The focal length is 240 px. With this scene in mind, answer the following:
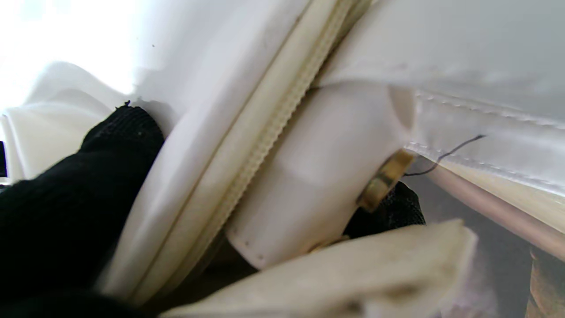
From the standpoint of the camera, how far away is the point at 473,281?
354mm

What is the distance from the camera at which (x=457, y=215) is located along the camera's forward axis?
1.235ft

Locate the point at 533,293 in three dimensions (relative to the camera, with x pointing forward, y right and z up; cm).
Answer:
(32.8, 36.0, -17.6)

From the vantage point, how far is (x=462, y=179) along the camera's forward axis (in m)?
0.380

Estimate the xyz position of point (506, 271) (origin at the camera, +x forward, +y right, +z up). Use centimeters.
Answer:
(34.3, 33.3, -15.0)

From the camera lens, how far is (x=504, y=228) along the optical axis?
353 mm

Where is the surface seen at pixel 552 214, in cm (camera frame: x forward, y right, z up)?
(26.1, 30.6, -5.2)

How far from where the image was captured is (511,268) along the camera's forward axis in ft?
1.121

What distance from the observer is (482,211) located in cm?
36.5

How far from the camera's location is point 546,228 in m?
0.333

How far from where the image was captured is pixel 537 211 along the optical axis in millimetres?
287

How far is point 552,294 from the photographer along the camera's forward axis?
32.1 cm
